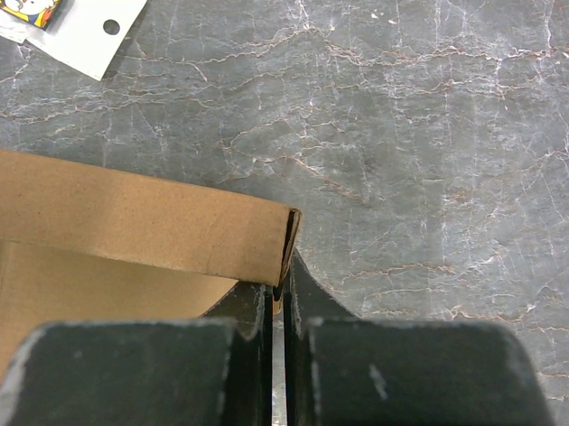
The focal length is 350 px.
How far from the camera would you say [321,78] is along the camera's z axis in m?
0.191

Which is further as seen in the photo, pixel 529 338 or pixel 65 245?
pixel 529 338

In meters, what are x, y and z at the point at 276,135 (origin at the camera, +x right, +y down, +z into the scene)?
(-0.004, -0.041, 0.188)

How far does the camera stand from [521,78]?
8.08 inches

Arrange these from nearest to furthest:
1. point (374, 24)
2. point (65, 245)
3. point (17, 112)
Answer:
point (65, 245) → point (17, 112) → point (374, 24)

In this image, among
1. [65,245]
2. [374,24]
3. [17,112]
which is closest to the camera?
[65,245]

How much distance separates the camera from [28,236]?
0.331 ft

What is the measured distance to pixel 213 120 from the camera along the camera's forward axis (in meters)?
0.184

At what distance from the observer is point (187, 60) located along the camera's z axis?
0.183 meters

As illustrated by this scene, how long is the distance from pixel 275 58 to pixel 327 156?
0.195ft

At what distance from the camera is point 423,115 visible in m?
0.198

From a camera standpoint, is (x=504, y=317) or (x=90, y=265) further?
(x=504, y=317)

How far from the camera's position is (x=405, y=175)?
0.196m

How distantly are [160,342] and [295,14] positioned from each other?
7.79 inches

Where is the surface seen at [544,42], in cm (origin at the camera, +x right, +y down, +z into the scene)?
(15.3, -10.1, 20.7)

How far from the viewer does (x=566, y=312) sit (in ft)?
0.679

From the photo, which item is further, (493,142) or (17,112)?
(493,142)

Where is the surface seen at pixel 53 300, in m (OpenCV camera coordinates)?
(-0.114, 0.043, 0.171)

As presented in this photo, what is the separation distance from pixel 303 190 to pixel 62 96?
5.16 inches

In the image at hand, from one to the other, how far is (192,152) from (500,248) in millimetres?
181

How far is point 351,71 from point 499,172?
4.06 inches

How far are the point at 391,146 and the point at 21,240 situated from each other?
6.73 inches

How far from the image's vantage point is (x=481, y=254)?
20.1 centimetres
